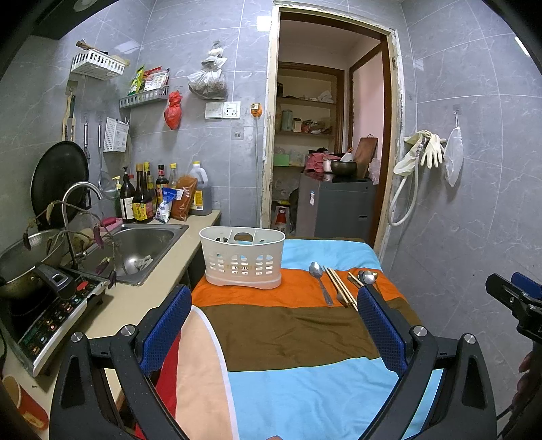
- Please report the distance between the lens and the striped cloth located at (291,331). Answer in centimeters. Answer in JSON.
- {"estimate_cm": 35.4}
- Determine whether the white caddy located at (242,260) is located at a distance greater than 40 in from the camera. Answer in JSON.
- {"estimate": false}
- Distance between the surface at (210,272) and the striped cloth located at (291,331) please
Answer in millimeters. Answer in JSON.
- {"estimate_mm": 237}
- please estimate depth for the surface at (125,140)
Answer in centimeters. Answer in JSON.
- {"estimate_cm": 75.7}
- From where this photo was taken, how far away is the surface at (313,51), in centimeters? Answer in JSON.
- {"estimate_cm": 165.8}
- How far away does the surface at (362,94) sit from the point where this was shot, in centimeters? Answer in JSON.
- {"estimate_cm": 152.8}
